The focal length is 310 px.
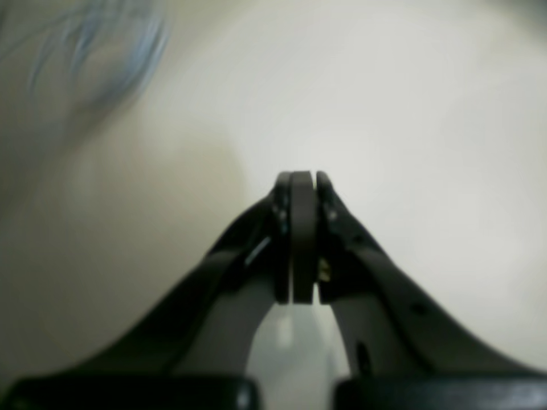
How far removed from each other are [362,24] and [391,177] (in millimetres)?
111

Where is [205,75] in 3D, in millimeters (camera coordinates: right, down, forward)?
(-51, -100, 246)

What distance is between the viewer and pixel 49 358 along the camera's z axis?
0.730 feet

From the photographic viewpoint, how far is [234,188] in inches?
7.98

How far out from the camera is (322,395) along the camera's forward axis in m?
0.148

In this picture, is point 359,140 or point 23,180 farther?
point 23,180

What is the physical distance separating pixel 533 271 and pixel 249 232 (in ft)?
0.419

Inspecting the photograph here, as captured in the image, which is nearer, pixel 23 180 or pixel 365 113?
pixel 365 113

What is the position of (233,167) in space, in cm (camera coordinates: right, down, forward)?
(-2.5, -2.5, 20.8)

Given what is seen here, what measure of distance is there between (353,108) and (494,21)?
0.091 metres

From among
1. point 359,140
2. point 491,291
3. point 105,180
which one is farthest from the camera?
point 105,180

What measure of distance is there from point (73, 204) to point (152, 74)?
12.5cm

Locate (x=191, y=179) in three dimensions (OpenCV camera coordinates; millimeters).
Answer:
(-56, -17, 220)

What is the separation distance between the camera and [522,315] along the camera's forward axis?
0.122 metres

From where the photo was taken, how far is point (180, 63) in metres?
0.262

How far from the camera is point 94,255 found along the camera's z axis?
9.26 inches

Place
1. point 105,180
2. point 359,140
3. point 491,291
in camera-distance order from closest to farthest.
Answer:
point 491,291
point 359,140
point 105,180

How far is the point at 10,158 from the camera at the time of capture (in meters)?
0.311

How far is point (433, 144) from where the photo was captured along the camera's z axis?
0.522 feet

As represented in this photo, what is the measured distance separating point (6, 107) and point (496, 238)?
44.3 cm

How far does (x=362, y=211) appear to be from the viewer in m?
0.165

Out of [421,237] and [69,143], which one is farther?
[69,143]

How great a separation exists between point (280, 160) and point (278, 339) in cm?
10.4
